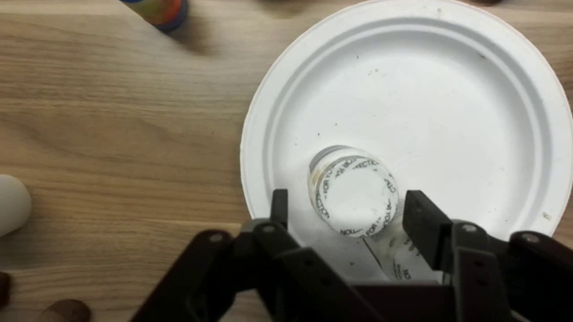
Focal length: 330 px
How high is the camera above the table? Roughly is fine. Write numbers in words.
twenty-four centimetres
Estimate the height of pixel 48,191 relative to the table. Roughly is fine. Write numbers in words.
zero centimetres
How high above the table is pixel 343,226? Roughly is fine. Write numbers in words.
nine centimetres
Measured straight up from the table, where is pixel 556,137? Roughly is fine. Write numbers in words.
two centimetres
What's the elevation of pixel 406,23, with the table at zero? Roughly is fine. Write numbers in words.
two centimetres
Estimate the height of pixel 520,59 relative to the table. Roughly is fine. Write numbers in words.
two centimetres
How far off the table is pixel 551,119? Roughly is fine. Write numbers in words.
two centimetres
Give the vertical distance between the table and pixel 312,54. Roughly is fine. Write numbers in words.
two centimetres
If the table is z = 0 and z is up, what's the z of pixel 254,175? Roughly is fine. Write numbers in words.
two centimetres
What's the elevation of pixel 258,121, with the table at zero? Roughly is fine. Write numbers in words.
two centimetres
